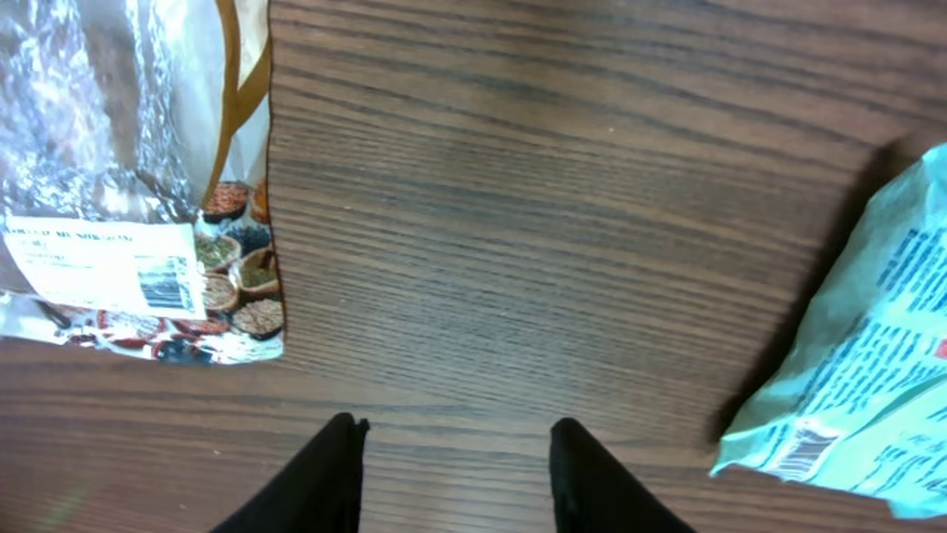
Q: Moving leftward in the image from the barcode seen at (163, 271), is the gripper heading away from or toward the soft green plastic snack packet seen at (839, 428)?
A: away from
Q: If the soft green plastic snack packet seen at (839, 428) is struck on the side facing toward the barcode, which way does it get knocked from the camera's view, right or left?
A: right
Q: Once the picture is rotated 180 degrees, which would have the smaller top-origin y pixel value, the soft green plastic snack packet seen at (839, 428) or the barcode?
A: the soft green plastic snack packet
